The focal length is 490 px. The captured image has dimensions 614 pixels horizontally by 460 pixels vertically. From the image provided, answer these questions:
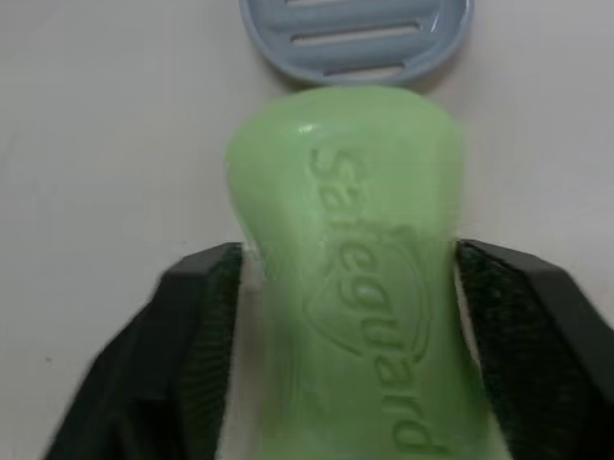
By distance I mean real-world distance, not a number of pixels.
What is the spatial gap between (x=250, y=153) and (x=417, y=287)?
42 mm

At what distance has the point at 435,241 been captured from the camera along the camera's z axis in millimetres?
92

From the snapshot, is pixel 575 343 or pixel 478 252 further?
pixel 478 252

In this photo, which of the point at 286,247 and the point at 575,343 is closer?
the point at 575,343

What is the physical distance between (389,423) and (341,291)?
23mm

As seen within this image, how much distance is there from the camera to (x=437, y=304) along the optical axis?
0.288 ft

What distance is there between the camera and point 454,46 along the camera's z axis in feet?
0.368

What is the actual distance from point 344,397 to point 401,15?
0.093 meters

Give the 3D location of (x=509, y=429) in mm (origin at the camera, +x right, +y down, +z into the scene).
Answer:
(32, 32, 77)

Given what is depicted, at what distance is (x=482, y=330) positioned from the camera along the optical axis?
87 mm

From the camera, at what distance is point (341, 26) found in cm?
12.1

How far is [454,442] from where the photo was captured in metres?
0.082

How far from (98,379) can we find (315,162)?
0.170ft

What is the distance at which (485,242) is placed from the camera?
0.097m

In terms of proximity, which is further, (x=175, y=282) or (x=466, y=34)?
(x=466, y=34)

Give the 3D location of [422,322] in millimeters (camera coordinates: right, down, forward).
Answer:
(20, 16, 86)

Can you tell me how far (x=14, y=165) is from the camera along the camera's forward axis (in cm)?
11.2

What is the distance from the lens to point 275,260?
0.092 metres

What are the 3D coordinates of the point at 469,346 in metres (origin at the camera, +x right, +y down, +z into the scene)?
(0.031, 0.022, 0.093)
